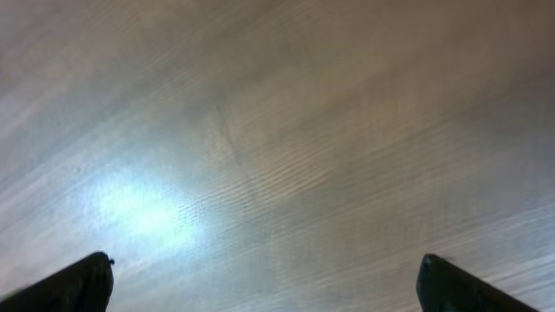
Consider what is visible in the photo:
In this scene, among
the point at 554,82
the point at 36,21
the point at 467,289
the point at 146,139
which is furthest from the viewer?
the point at 36,21

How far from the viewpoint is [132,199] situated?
31.0 cm

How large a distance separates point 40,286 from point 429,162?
0.244 meters

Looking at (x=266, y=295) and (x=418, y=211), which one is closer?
(x=418, y=211)

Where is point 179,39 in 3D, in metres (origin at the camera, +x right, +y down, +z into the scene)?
(-0.091, -0.108, 0.289)

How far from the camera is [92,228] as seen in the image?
0.324 metres

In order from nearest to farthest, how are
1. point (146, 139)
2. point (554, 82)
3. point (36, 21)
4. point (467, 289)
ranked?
point (467, 289) < point (554, 82) < point (146, 139) < point (36, 21)

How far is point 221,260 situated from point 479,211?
213mm

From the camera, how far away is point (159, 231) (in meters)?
0.304

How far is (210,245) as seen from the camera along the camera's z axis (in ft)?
0.956

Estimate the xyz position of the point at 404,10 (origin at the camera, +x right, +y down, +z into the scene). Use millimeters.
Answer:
(97, -111, 243)

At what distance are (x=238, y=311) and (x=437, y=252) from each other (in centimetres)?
17.6

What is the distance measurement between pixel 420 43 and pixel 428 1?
0.103ft

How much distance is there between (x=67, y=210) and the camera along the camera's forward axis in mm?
331

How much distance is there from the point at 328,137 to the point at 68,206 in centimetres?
28.4

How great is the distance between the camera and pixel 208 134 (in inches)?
11.29

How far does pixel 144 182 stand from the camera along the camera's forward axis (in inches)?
12.03

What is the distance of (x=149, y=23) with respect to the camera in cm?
29.6

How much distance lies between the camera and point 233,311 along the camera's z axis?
0.289m

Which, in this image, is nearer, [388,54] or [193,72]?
[388,54]

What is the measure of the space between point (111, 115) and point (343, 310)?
28.2cm

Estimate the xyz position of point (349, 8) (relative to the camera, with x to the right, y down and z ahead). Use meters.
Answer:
(0.057, -0.118, 0.253)
